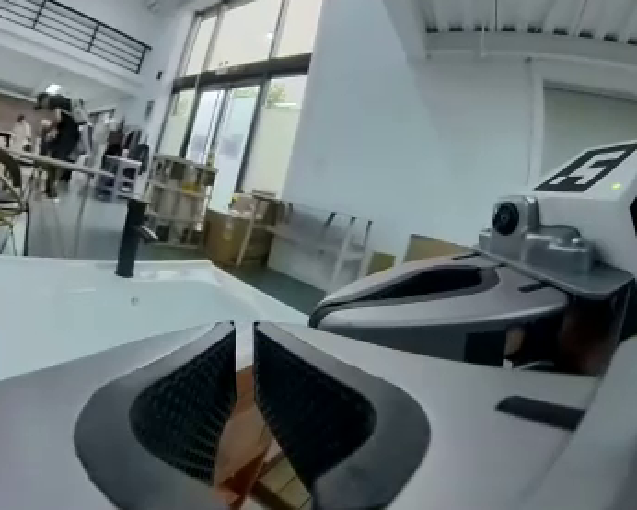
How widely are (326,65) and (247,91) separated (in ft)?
4.762

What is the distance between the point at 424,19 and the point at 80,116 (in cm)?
392.1

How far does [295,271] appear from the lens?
8.983 feet

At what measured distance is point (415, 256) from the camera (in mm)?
2436

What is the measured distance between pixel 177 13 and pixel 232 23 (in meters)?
1.703

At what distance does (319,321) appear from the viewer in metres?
0.125

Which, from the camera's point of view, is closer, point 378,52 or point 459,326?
point 459,326

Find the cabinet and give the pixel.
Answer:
[236,446]

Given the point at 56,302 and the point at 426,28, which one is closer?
the point at 56,302

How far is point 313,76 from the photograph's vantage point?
2.680 metres

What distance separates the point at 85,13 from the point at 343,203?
585.0cm

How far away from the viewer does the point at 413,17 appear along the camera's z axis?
164.3 cm

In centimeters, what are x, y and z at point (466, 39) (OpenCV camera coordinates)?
(144.1, -176.0, 196.5)

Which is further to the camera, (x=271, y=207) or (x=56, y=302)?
(x=271, y=207)

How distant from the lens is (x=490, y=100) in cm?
205.8

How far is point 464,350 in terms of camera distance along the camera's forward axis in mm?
105

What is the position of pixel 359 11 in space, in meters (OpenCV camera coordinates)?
(0.626, -2.578, 2.380)

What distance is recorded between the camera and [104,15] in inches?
115.91
